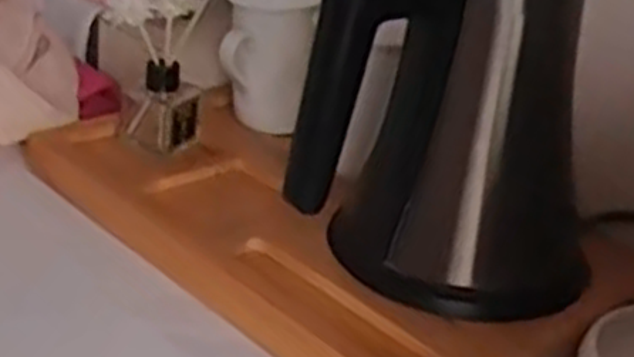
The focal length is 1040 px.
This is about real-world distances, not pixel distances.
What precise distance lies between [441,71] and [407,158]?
52 mm

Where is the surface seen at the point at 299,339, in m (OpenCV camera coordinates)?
(-0.013, 0.115, 0.748)

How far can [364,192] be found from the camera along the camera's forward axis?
60.8cm

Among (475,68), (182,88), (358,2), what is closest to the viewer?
(358,2)

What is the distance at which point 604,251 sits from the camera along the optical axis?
0.635 meters

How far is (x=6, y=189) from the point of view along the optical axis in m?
0.668

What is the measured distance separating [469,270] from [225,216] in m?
0.197

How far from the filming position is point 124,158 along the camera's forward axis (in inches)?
28.58

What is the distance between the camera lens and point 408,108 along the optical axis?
576mm

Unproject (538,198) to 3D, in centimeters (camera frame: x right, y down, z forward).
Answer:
(12.3, 1.1, 59.8)

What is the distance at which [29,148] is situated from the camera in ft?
2.383

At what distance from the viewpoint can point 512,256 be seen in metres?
0.601

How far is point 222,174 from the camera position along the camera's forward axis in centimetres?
71.5

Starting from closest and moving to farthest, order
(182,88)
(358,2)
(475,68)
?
(358,2)
(475,68)
(182,88)

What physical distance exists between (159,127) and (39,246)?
15.1 cm

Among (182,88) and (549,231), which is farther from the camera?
(182,88)

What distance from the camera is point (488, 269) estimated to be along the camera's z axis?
0.598m

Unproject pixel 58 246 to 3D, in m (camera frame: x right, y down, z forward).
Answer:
(-0.153, 0.040, 0.608)

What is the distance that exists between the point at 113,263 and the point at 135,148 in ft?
0.522

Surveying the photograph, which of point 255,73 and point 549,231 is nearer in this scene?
point 549,231

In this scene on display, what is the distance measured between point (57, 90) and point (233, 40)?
0.477 ft

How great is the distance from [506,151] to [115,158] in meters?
0.283

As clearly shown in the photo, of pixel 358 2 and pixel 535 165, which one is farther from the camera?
pixel 535 165
